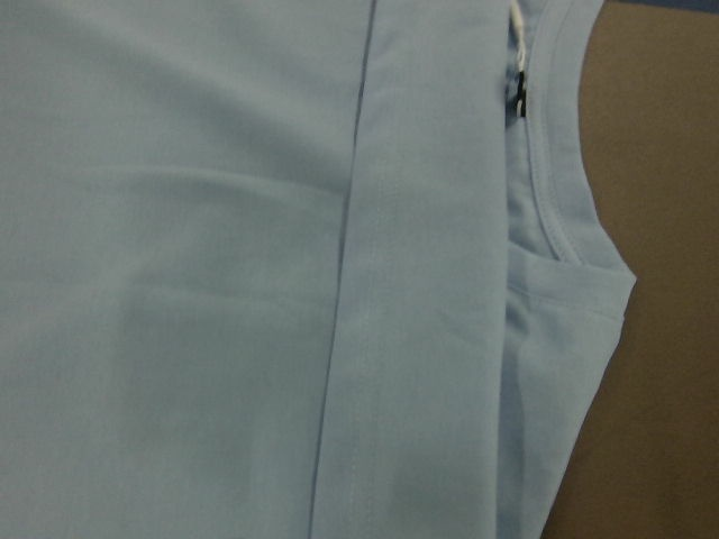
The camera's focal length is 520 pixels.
Operator: Compute the depth of the surface at [481, 272] in camera coordinates. I need it in metres.
Robot: 0.209 m
Operator: How far from the surface at [103, 99] is the surface at [495, 58], in metres?
Robot: 0.181 m
Operator: Could you tell me how far apart the surface at [571, 233] and the surface at [271, 224] really are, in metres?
Robot: 0.124 m
Operator: Which one is farther, camera-wise: the surface at [409, 474] or the surface at [571, 233]?
Robot: The surface at [571, 233]
Operator: Depth-wise, which is further back, the surface at [498, 475] or the surface at [271, 224]?
Robot: The surface at [271, 224]
